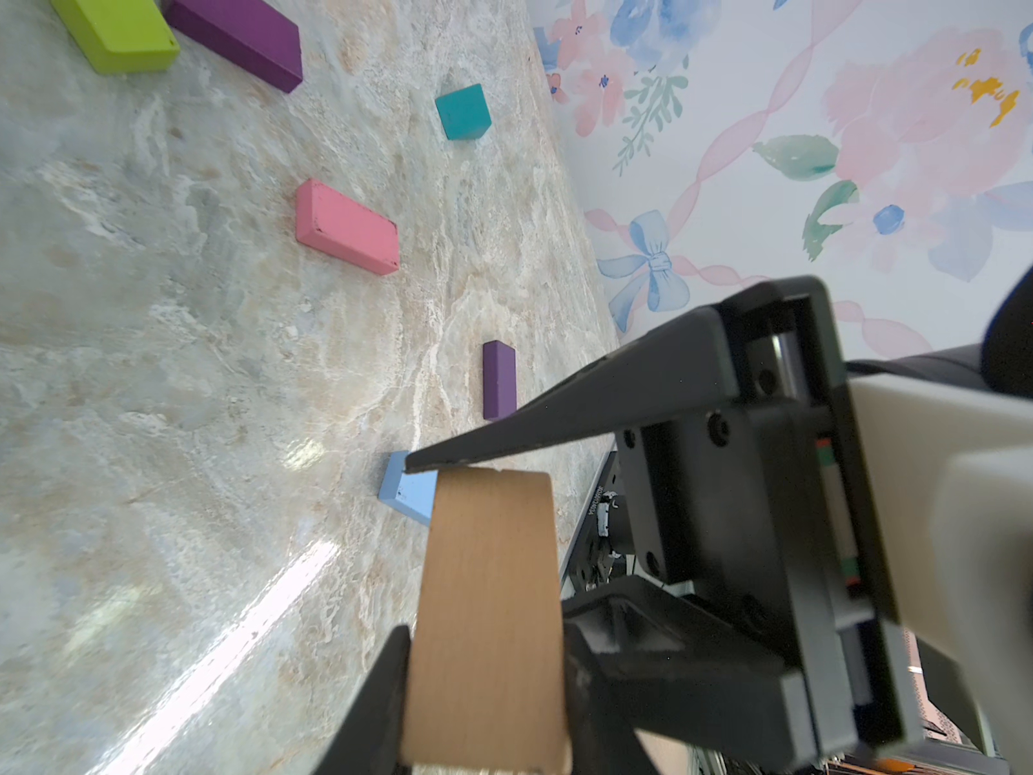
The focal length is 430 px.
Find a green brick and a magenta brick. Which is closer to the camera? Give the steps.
Green brick: pixel (121, 33), depth ≈ 16.1 cm
Magenta brick: pixel (341, 227), depth ≈ 23.4 cm
Compare the depths: 16.1 < 23.4
Closer to the camera: green brick
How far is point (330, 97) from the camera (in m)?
0.258
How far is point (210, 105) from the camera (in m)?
0.199
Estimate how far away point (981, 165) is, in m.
0.465
